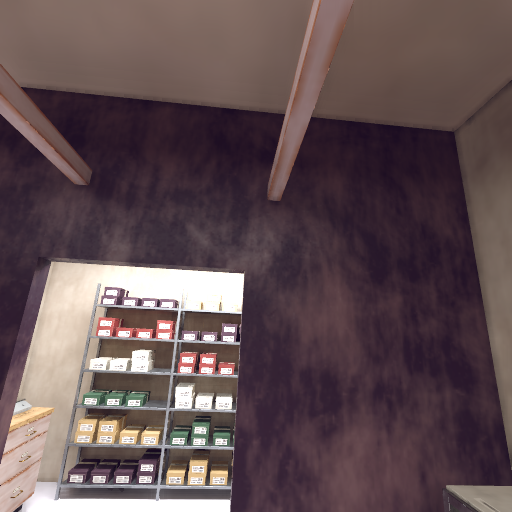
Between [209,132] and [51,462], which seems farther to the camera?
[51,462]

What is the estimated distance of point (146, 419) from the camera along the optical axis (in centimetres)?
350.5

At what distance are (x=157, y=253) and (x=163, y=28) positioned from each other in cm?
112.1

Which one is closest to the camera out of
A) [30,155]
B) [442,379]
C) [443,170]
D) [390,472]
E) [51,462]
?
[390,472]

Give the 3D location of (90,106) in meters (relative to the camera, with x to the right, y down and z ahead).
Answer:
(-1.041, -0.941, 1.754)

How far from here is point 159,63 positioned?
155.1cm

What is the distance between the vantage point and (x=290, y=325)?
1.501m

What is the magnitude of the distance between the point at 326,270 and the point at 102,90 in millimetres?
1773

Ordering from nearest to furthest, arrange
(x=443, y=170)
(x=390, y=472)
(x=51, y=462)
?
(x=390, y=472) → (x=443, y=170) → (x=51, y=462)

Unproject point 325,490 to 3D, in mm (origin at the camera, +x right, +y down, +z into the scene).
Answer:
(327, 1104, 1313)

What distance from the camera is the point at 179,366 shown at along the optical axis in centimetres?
336.7

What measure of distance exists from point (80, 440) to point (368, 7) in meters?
4.407

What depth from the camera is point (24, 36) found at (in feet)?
4.726

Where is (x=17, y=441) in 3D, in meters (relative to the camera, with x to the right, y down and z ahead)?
(-2.171, 1.689, 2.539)

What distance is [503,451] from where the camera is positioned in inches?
56.04

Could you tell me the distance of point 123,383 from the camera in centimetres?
359.0

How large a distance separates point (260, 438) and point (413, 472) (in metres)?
0.769

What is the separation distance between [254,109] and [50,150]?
118.8 centimetres

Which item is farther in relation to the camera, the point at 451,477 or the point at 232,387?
the point at 232,387

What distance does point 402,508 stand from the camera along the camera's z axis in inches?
51.96

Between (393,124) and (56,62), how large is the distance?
210.3 cm

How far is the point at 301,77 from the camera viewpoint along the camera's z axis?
0.876m
